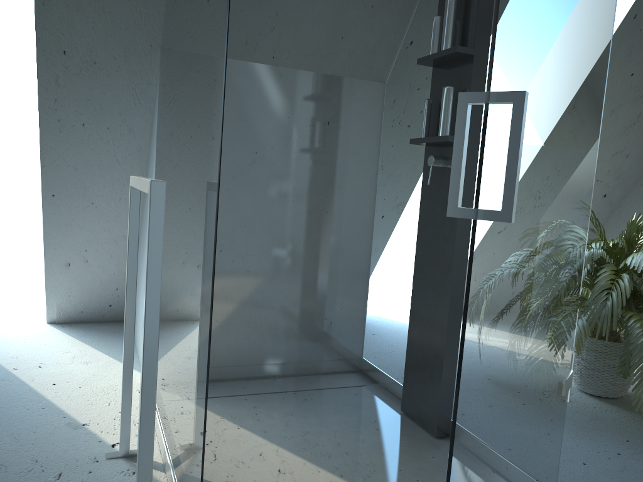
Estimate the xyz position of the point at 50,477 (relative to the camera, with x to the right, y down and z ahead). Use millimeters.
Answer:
(-765, 667, 1572)

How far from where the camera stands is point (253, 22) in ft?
7.26

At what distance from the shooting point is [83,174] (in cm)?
249

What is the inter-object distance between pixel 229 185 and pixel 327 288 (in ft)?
2.17

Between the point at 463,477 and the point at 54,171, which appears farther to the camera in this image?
the point at 54,171

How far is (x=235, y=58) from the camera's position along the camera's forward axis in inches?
90.4

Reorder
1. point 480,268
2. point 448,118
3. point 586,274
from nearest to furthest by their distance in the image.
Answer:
point 480,268, point 448,118, point 586,274

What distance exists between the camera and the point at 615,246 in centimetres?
265

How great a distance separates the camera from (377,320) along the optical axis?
2.57 meters

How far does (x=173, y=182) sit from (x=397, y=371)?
1.27 metres

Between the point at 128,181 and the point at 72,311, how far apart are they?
0.96m

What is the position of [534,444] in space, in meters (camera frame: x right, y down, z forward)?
(0.45, 0.43, 1.17)

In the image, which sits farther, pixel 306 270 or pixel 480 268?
pixel 306 270

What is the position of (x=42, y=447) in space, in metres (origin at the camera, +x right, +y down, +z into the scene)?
(-0.87, 0.64, 1.73)

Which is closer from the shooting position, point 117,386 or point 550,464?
point 550,464

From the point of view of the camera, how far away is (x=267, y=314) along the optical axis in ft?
8.18

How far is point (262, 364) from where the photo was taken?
2.51 m

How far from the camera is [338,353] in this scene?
8.69 feet

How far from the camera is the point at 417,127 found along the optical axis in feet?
7.56

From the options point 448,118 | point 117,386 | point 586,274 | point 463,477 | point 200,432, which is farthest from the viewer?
point 586,274

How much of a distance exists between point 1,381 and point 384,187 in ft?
5.89

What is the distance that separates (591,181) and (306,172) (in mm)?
1306

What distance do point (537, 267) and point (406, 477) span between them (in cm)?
102
